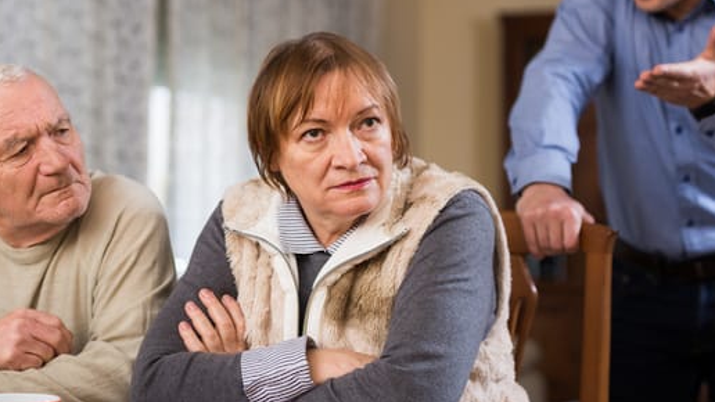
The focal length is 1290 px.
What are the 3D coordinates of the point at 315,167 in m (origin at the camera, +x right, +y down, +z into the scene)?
(-0.06, -0.04, 1.69)

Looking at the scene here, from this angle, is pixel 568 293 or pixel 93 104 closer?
pixel 93 104

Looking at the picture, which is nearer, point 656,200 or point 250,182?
point 250,182

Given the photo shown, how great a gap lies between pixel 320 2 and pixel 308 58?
4.61m

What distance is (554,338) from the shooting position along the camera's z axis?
6.60m

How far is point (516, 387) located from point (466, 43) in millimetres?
5621

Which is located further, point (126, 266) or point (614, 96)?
point (614, 96)

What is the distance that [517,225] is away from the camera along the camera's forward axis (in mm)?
1975

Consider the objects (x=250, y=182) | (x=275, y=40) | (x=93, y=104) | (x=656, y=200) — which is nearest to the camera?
(x=250, y=182)

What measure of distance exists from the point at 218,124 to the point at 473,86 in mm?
2201

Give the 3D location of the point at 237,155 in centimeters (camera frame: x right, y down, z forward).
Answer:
(-52, -20, 559)

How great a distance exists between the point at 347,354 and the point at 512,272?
0.45 m

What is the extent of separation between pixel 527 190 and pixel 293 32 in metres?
3.96

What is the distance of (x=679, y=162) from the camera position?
2.48 metres

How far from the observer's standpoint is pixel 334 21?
6.34 meters

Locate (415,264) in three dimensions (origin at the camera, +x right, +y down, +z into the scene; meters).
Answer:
(0.07, 0.08, 1.66)

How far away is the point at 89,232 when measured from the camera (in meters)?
1.96

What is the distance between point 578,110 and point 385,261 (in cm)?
89

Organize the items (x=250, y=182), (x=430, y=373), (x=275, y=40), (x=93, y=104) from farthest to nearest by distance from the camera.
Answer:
(x=275, y=40) → (x=93, y=104) → (x=250, y=182) → (x=430, y=373)

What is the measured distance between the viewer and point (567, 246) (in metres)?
1.90

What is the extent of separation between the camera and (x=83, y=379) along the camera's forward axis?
68.2 inches

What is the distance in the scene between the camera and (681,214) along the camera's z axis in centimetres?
246

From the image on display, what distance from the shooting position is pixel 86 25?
4.59m
